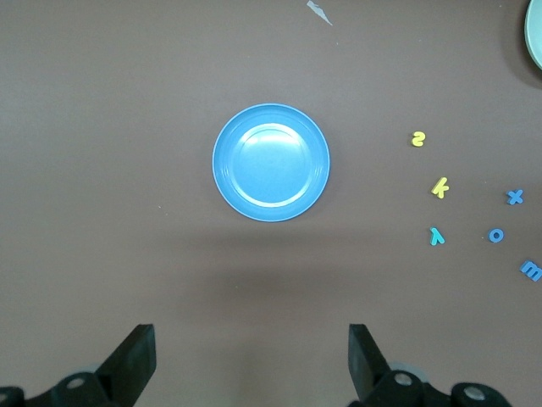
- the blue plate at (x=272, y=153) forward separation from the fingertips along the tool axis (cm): 41.2
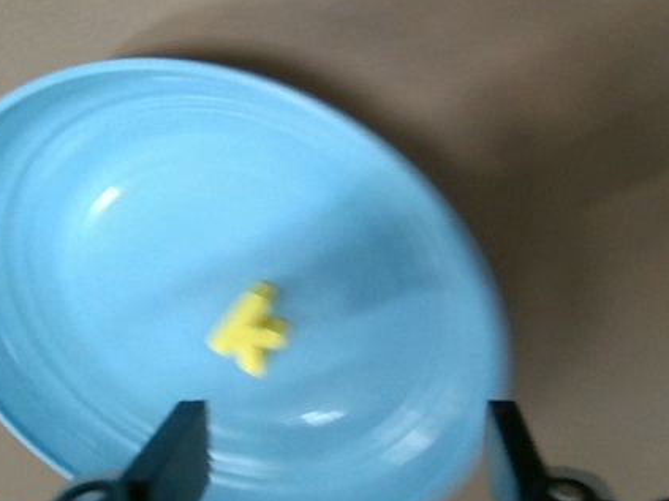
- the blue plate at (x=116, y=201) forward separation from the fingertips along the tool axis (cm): 4.6
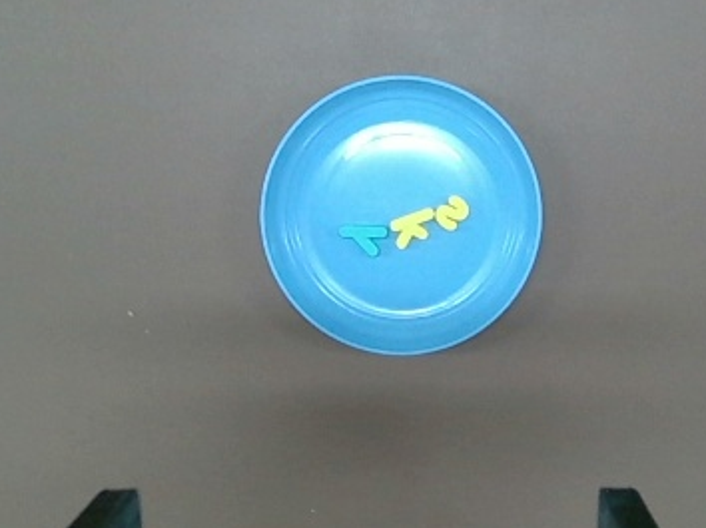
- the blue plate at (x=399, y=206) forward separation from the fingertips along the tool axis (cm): 39.8
